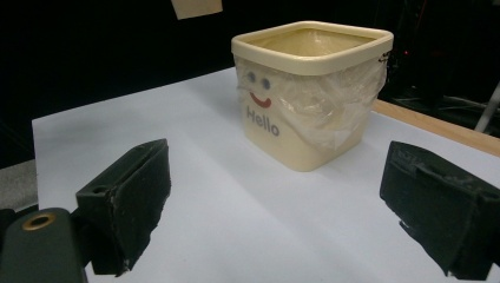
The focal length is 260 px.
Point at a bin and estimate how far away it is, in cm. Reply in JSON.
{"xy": [311, 70], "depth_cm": 24.9}
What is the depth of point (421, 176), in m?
0.073
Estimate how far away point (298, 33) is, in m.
0.402
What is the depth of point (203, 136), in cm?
41.3
